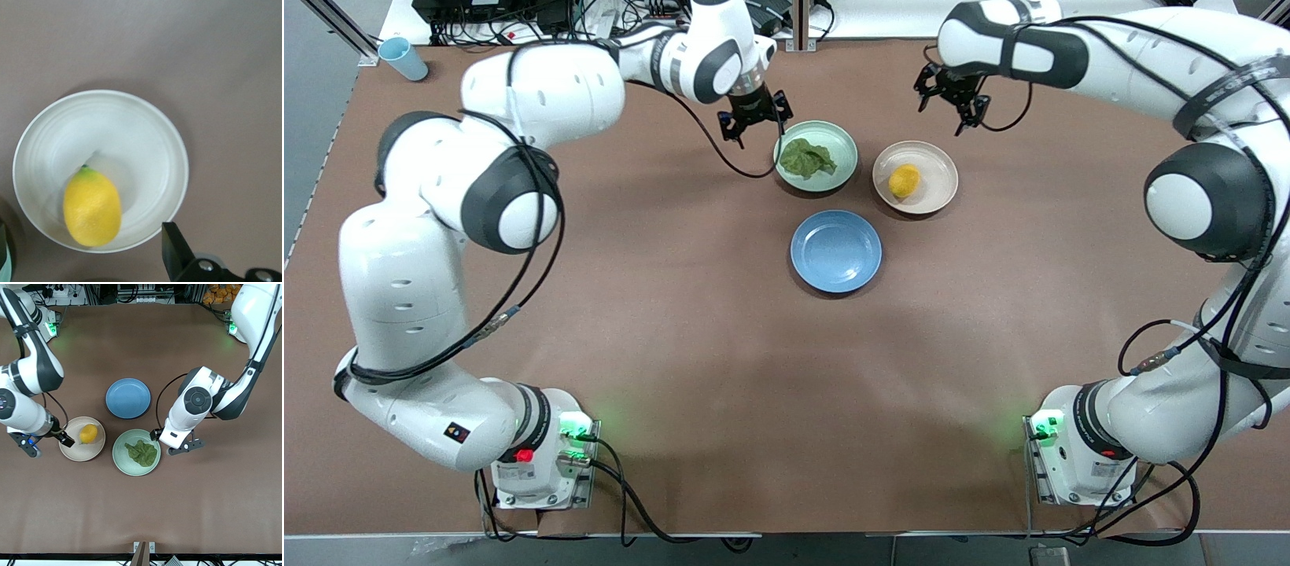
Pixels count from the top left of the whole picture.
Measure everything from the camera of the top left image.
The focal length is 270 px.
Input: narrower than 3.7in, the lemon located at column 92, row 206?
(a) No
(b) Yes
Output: b
